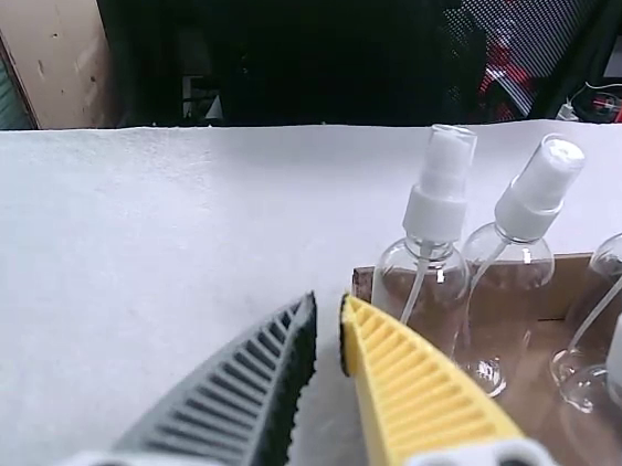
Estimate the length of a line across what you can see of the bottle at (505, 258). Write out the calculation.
True span ~ 4.0 cm
Edge pixels: (465, 244), (551, 275)
Apparent span = sqrt((551 - 465)**2 + (275 - 244)**2) = 91 px
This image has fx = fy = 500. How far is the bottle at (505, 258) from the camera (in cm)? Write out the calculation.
Distance from the camera = focal length * true span / apparent span = 500 * 4.0 / 91 = 22.0 cm
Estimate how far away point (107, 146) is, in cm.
46.9
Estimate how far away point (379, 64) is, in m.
0.578
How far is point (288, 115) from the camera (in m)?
0.639
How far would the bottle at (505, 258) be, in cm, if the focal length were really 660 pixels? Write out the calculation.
Distance from the camera = focal length * true span / apparent span = 660 * 4.0 / 91 = 29.0 cm
